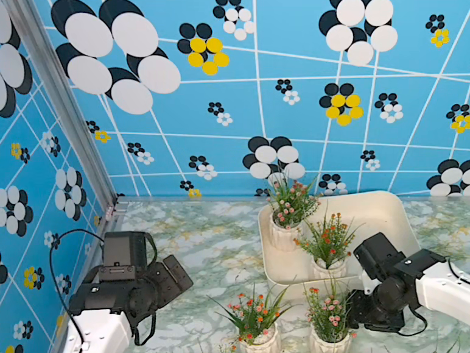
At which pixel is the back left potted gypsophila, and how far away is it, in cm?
(291, 203), 102.1 cm
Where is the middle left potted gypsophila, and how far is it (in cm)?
(256, 317), 85.1 cm
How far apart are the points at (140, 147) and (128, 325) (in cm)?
69.6
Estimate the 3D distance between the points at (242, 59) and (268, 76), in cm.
6.7
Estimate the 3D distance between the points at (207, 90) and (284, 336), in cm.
58.0
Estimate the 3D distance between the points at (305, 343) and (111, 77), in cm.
72.4
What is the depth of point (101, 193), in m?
1.220
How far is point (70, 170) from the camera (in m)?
1.082
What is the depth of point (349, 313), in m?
0.833
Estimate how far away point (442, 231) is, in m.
1.155
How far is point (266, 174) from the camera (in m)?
1.211
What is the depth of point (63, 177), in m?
1.055
